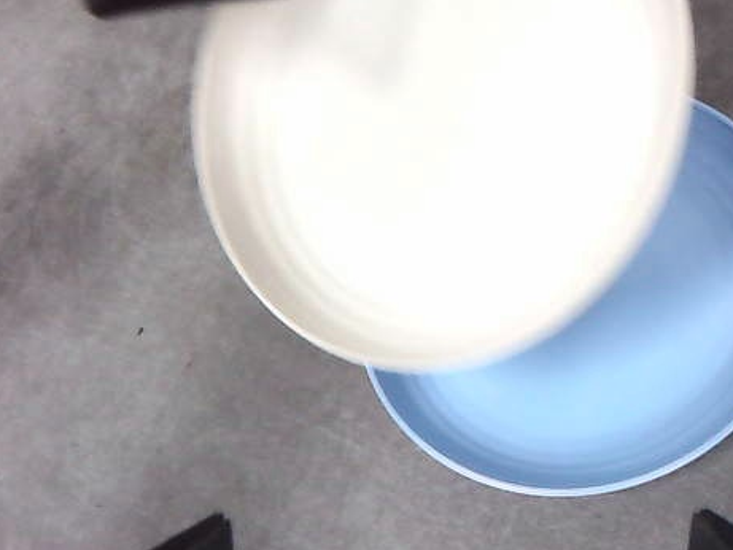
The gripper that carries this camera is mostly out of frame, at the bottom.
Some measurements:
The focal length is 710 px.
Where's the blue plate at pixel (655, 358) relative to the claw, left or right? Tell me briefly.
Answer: Hmm, right.
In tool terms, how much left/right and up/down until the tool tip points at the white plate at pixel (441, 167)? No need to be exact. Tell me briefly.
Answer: About 1 cm left and 4 cm up.
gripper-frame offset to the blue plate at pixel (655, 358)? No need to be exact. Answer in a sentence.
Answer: Move 9 cm right, 4 cm down and 19 cm forward.
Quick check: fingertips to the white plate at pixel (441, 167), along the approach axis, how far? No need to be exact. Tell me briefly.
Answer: Still 18 cm.
